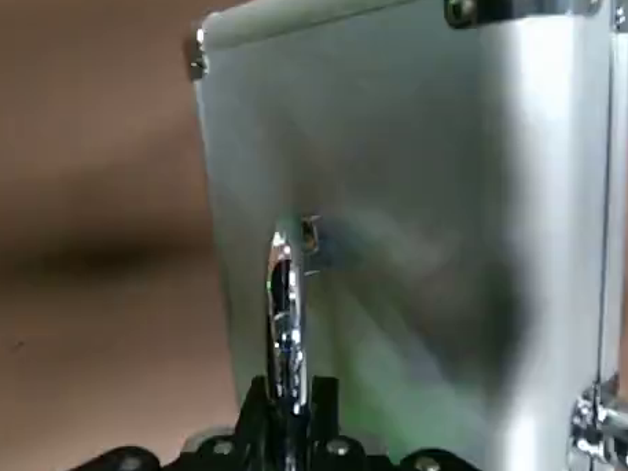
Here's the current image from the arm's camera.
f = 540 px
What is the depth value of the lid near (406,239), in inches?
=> 5.9 inches.
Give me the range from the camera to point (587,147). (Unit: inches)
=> 5.0 inches.
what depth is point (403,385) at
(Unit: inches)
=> 6.4 inches.
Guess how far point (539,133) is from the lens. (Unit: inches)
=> 4.8 inches.
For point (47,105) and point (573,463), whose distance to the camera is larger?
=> Point (47,105).
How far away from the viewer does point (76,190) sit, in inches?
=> 14.4 inches.
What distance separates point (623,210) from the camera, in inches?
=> 5.9 inches.
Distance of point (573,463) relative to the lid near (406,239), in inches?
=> 3.2 inches.
